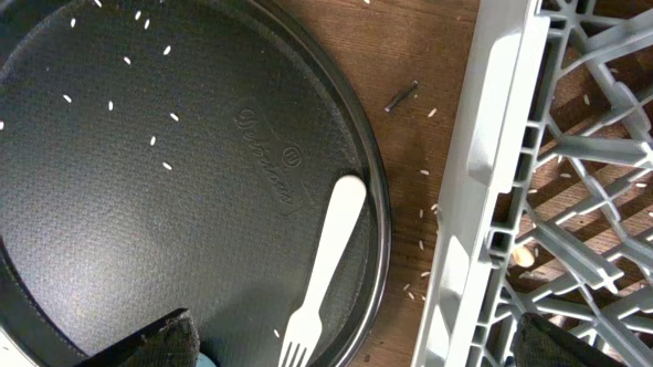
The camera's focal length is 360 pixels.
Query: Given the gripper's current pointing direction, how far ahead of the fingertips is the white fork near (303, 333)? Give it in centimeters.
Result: approximately 13.5 centimeters
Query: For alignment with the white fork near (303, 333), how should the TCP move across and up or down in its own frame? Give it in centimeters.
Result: 3.7 centimeters left, 13.7 centimeters down
